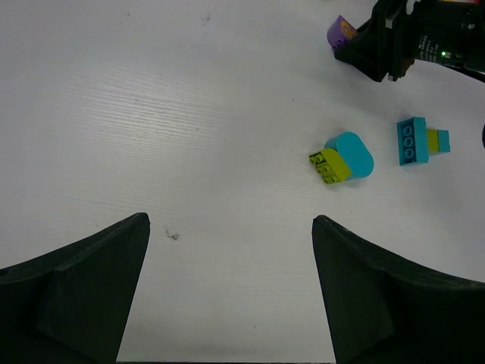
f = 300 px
### Which side of the cyan lego seen at <347, 144> do I put my fingers on to slide it farther from the gripper, right or left, in the camera view?
A) right B) left
B

### Suppose the photo is turned upside down. Does the cyan lego seen at <347, 144> end up nearer the bottom than the purple lego seen at <341, 32>?
A) yes B) no
B

### If the lime green lego seen at <327, 161> gets towed away from the middle of the image, which side goes first, left or right?
A) left B) right
B

